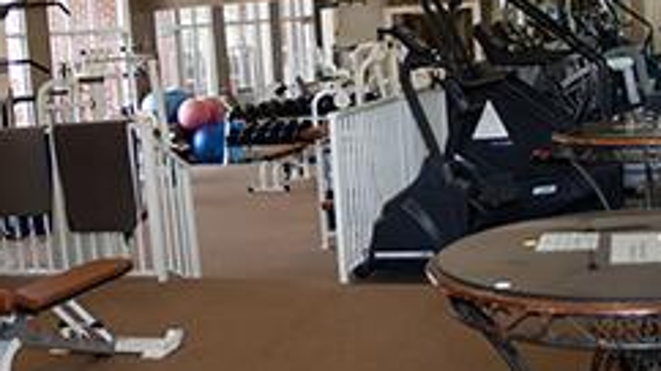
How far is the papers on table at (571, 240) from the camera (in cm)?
246.0
